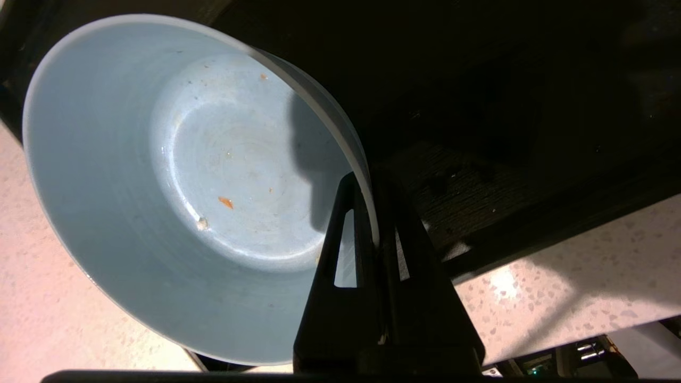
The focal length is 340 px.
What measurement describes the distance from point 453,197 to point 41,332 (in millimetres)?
437

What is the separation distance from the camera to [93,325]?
1.047ft

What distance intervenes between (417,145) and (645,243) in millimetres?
108

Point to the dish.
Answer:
(160, 175)

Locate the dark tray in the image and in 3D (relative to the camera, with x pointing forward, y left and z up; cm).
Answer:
(479, 117), at (15.2, -6.0, 3.4)

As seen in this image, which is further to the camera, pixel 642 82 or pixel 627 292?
pixel 627 292

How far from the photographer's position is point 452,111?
0.155 m

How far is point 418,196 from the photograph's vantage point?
174 mm

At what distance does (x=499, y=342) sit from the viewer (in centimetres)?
18.8

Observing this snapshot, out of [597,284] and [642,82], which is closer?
[642,82]

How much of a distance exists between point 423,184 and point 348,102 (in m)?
0.055

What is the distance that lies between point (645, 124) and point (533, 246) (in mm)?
66

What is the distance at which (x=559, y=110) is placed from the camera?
0.141 m

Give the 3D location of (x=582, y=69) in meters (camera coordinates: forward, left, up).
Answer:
(0.134, -0.094, 0.049)

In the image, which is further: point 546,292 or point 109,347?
point 109,347

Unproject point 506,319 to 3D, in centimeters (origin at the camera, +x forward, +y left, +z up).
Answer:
(18.3, -8.7, -6.7)

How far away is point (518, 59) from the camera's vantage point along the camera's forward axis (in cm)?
14.0

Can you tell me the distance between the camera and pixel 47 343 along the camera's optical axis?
1.181 ft

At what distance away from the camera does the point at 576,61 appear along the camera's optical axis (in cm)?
13.4
